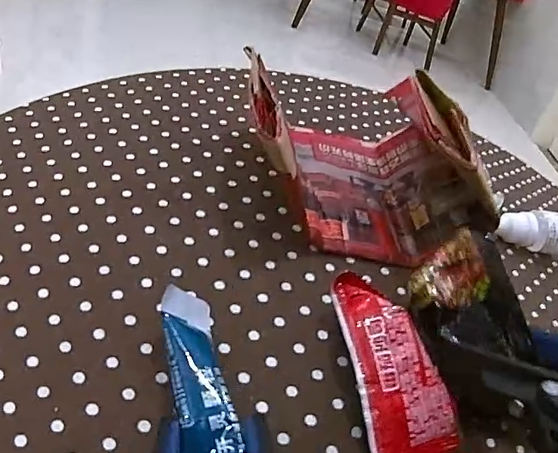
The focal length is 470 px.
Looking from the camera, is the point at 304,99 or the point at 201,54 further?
the point at 201,54

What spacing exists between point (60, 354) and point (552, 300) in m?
0.228

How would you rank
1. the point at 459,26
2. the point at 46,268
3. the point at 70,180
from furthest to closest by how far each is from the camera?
the point at 459,26, the point at 70,180, the point at 46,268

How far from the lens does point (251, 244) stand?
7.05 inches

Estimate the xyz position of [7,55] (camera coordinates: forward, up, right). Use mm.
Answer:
(1735, 825, -1155)

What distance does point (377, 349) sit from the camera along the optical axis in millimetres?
147

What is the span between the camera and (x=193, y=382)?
121 mm

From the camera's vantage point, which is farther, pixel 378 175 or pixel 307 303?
pixel 378 175

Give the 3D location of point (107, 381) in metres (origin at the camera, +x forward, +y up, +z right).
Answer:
(0.122, -0.044, -0.049)

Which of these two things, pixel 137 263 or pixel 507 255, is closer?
pixel 137 263

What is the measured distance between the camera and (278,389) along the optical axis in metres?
0.138

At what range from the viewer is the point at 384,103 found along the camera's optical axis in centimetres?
30.6

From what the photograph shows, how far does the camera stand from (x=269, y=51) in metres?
2.279

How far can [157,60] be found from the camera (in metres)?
1.916

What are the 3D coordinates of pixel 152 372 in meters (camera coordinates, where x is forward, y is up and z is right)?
(0.128, -0.042, -0.037)

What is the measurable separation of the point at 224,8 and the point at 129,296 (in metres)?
2.940

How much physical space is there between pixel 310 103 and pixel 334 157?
6.0cm

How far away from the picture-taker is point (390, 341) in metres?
0.150

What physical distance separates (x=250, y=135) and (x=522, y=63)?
123.57 inches

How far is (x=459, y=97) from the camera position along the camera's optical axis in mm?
2671

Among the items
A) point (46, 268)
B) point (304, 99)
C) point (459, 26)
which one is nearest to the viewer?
point (46, 268)

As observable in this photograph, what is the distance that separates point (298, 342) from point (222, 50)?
2207 millimetres
